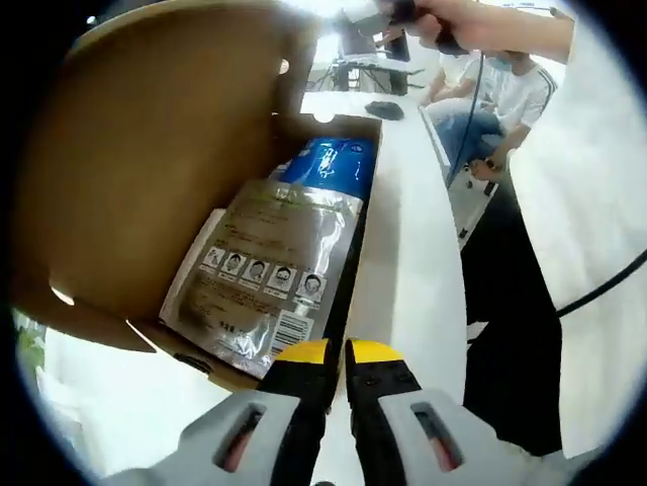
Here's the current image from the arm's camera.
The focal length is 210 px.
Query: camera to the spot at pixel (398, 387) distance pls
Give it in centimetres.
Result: 6.3
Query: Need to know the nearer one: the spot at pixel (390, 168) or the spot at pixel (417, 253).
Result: spot at pixel (417, 253)
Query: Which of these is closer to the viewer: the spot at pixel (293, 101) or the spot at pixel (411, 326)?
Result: spot at pixel (411, 326)
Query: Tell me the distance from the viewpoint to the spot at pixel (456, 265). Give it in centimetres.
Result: 21.3
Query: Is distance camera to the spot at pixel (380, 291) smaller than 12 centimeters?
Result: no
